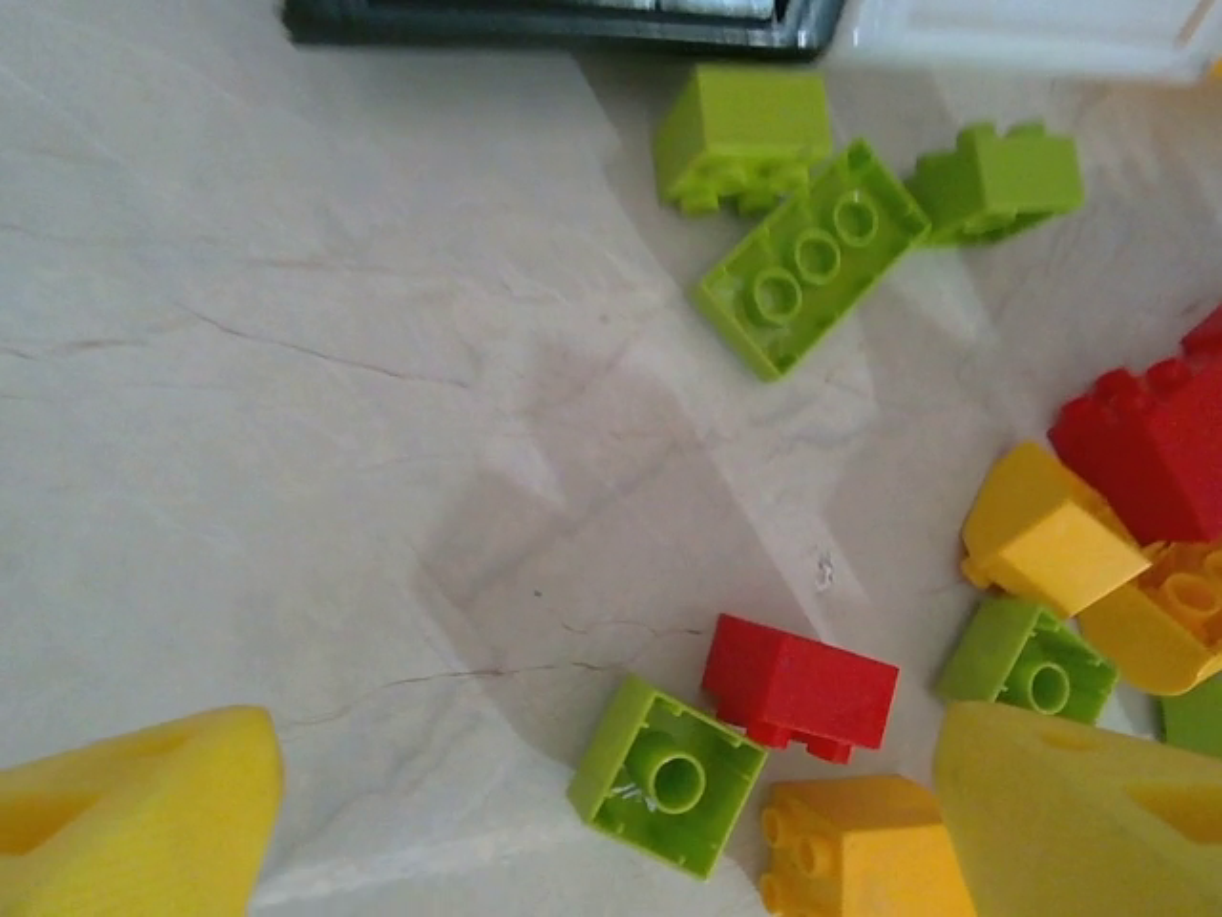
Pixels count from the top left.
What does the red brick near (800, 684) measure lengthwise? The longest visible dimension of the red brick near (800, 684) is 4.3cm.
Give the depth of the single-stud green brick near (667, 774) relative to the camera. Seen from the camera, the single-stud green brick near (667, 774) lies at a depth of 16.8cm.
Teleop here, how wide is the red brick near (800, 684) so I can set the jaws? For the red brick near (800, 684), the width is 2.4cm.
How far away from the viewer does the red brick near (800, 684) sit? The scene depth at the red brick near (800, 684) is 16.2cm.
The single-stud green brick near (667, 774) is how far from the red brick near (800, 684)? The distance of the red brick near (800, 684) from the single-stud green brick near (667, 774) is about 3.6cm.
